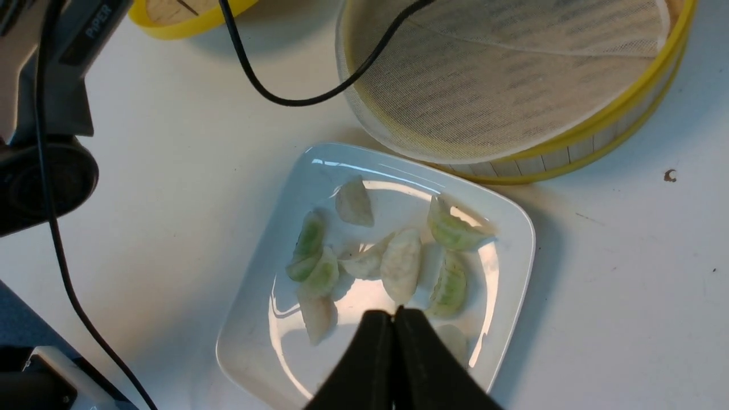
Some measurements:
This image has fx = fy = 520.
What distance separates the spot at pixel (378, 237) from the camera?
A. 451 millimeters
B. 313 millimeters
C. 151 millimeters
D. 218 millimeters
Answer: A.
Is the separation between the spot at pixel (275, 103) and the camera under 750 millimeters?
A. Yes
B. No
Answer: A.
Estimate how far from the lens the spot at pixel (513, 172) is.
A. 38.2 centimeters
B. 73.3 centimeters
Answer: A.
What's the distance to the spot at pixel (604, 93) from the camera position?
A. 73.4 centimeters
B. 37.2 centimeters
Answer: B.
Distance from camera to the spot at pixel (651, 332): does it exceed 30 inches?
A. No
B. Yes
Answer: A.
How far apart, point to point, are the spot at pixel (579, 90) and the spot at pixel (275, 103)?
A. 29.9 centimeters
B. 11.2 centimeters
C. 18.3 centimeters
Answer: A.
